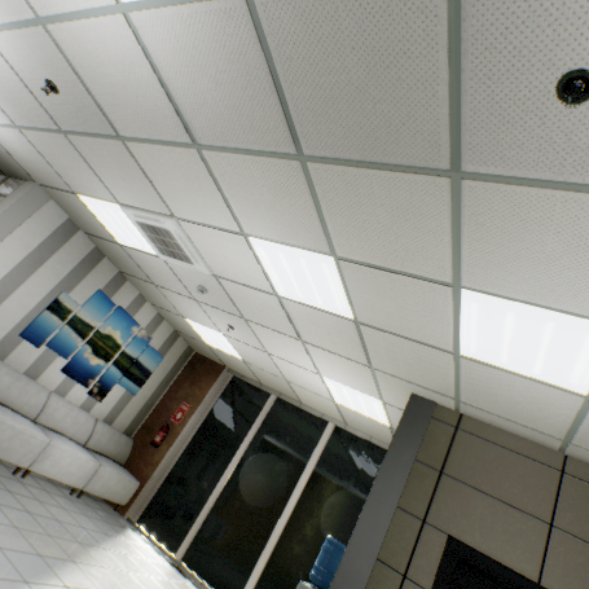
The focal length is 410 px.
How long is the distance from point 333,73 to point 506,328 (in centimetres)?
216

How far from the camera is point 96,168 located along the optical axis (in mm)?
4543

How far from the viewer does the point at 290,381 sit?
7.41 meters

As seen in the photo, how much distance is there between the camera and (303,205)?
10.2 ft

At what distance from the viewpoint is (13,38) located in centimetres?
334

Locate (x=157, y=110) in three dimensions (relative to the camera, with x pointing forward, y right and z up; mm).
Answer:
(3114, -1050, 1417)

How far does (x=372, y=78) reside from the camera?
1.99 metres

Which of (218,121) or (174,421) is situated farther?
(174,421)

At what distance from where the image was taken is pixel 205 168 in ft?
11.2

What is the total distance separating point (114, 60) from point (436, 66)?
91.5 inches

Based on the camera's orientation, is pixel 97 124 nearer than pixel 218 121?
No

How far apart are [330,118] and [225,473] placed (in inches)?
288

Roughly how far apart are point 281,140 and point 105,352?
647cm

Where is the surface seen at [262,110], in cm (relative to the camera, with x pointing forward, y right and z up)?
(255, -20, 116)

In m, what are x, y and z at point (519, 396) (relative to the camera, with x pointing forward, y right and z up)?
(3.72, 2.01, -0.90)

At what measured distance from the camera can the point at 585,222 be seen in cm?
202

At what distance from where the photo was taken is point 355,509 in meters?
7.06

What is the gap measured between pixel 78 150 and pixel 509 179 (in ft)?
14.1

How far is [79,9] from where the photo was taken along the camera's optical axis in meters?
2.67

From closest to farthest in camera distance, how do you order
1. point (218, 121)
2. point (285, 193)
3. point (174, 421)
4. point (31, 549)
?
point (218, 121), point (285, 193), point (31, 549), point (174, 421)

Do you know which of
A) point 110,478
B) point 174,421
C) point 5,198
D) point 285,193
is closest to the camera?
point 285,193

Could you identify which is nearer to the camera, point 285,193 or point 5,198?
point 285,193

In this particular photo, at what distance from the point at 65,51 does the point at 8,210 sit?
11.7ft
